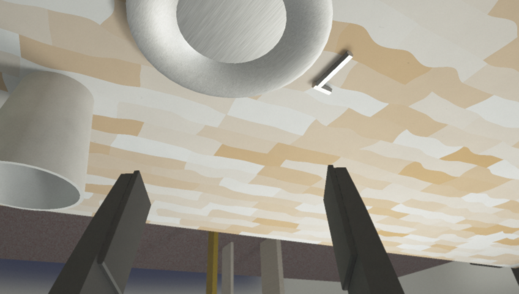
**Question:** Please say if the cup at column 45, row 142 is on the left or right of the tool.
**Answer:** Left

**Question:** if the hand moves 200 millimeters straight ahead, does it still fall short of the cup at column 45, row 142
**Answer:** No

